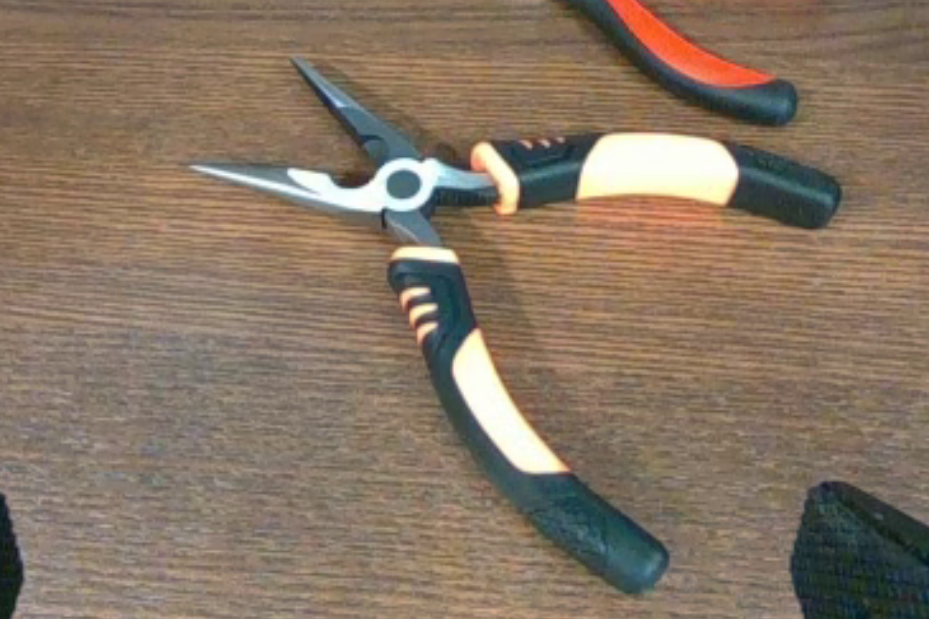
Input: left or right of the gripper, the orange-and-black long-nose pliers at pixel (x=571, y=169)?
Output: right
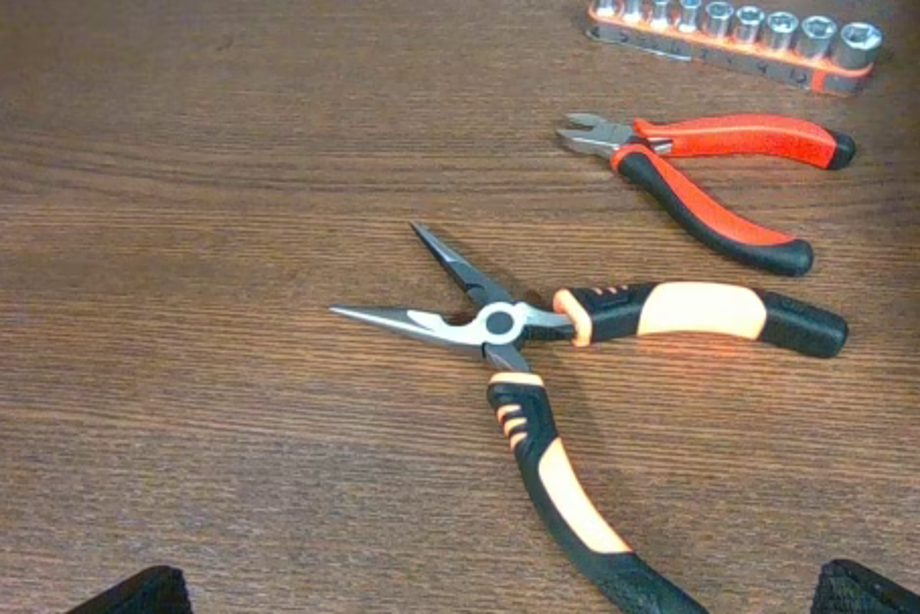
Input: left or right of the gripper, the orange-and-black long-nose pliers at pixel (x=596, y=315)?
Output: right
